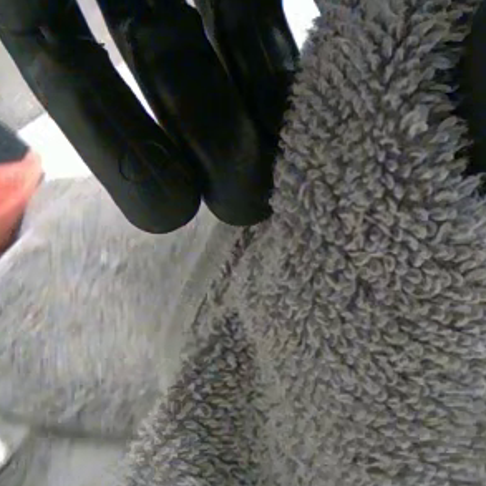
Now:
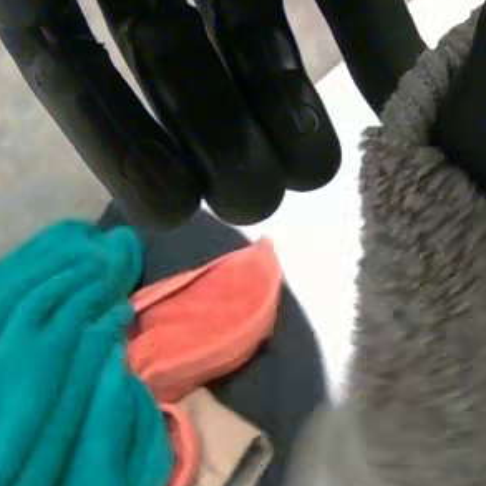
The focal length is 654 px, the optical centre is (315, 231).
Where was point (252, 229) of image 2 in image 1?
[38, 147]
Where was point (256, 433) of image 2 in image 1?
out of view
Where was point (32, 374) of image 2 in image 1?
out of view
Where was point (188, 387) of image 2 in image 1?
out of view
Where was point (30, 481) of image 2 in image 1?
out of view
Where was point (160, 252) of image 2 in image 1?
out of view
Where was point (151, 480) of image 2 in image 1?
out of view
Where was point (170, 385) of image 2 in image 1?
out of view
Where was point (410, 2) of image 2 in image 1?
out of view
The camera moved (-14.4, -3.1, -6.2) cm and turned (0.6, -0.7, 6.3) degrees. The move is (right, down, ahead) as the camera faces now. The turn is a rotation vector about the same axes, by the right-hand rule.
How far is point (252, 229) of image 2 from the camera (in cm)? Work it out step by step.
Same point in image 1: (38, 147)
Lens distortion: small
Corrected for the turn = (38, 147) rotated by (-0.6, 0.7, -6.3) degrees = (41, 185)
Parallax in x = 41 - 252 = -211 px
Pixels from centre = 41 - 315 = -274 px
Depth = (focal length · move right - pixels from centre · move ahead) / parallax = (654 · (-14.4) - (-274) · (-6.2)) / (-211) = (-9417.6 - 1698.8) / (-211) = -11116.4 / (-211) = 52.7 cm
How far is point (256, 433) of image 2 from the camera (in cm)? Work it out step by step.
Same point in image 1: out of view, so can't triangulate
Depth by eye ≈ 36.3 cm
